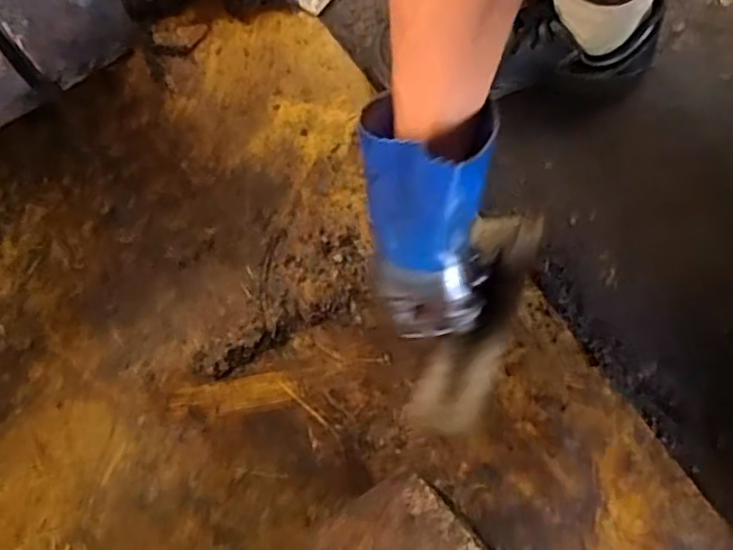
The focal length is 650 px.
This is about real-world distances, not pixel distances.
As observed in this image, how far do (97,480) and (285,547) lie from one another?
0.556 feet

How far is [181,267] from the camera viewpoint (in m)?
0.607

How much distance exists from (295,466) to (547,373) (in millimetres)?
235

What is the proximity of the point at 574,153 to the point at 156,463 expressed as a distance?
0.494 metres

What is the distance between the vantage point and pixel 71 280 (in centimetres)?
59.9

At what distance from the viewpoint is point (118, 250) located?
61.0cm

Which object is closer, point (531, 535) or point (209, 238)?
point (531, 535)

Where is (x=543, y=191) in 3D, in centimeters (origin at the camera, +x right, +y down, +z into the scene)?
(17.8, -8.4, 66.1)

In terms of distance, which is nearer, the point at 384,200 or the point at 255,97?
the point at 384,200

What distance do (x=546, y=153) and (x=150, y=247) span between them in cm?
39.8

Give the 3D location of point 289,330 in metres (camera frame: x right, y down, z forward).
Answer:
(-0.070, 0.050, 0.587)

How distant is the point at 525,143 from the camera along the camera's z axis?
65.7cm

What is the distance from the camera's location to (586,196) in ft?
2.174

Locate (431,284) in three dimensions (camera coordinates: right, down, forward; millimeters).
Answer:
(47, 7, 478)

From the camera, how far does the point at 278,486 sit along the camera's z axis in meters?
0.552

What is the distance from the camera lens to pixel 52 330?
584mm

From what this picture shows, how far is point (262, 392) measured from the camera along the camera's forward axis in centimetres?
57.3

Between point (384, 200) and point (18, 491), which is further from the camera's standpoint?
point (18, 491)

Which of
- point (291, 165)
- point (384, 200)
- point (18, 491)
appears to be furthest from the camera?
point (291, 165)

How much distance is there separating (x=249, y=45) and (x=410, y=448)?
43.2 cm

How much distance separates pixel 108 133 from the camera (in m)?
0.641

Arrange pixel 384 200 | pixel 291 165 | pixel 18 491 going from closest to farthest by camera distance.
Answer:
pixel 384 200, pixel 18 491, pixel 291 165

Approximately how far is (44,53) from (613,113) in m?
0.532
